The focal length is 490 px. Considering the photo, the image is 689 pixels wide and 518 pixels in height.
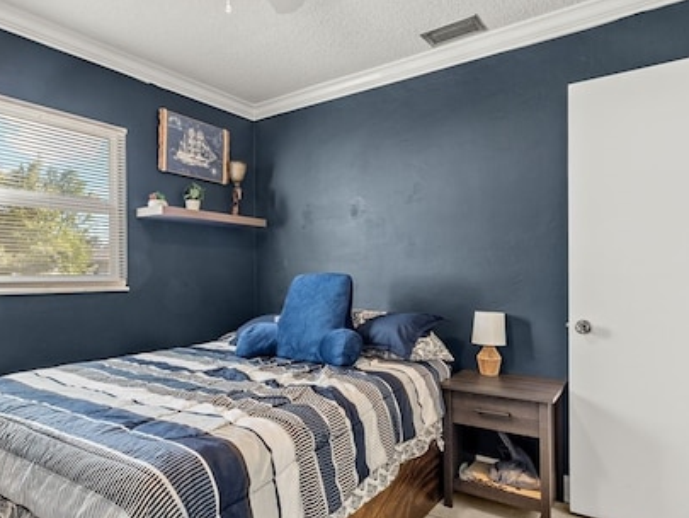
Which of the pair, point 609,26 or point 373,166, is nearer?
point 609,26

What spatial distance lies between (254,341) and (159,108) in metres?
1.75

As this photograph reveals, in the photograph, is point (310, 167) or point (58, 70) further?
point (310, 167)

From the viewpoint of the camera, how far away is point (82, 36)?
8.75ft

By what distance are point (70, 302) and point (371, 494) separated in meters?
1.96

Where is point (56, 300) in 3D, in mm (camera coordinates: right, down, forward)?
(-1634, 237, 2580)

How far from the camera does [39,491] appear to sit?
124 cm

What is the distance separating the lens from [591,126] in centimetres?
255

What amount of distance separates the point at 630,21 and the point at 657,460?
6.99 ft

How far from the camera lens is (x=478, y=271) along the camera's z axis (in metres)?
3.01

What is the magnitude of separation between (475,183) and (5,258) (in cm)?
268

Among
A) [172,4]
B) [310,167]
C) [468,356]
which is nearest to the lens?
[172,4]

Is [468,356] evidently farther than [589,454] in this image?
Yes

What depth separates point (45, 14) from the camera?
2.43 metres

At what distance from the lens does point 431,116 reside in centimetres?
321

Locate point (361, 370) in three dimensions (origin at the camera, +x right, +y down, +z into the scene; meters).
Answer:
(0.07, 0.54, 2.37)

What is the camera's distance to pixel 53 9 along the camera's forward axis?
238 cm

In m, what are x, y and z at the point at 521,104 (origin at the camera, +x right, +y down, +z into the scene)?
(0.99, -0.87, 2.92)

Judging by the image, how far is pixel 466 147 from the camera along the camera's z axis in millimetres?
3079

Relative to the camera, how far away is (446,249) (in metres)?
3.12

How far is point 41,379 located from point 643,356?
274 centimetres

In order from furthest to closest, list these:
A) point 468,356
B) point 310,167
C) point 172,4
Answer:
point 310,167 → point 468,356 → point 172,4

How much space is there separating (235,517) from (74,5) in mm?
2520
